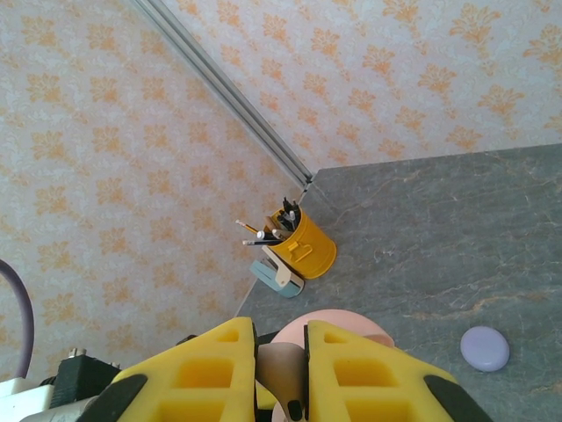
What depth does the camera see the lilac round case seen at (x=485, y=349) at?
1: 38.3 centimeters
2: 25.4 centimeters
1: 38.3 centimeters

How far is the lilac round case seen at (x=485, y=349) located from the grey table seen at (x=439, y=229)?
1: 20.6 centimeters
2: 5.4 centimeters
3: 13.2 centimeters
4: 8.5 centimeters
1: 20.6 centimeters

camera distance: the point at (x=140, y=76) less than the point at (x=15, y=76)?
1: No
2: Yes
1: No

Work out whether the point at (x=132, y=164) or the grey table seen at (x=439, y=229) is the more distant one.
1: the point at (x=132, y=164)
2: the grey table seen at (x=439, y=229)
1: the point at (x=132, y=164)

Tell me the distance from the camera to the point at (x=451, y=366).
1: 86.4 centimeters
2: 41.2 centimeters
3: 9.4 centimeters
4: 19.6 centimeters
2: 41.2 centimeters

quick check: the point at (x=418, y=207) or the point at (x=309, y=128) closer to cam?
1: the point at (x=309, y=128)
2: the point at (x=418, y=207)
2: the point at (x=418, y=207)

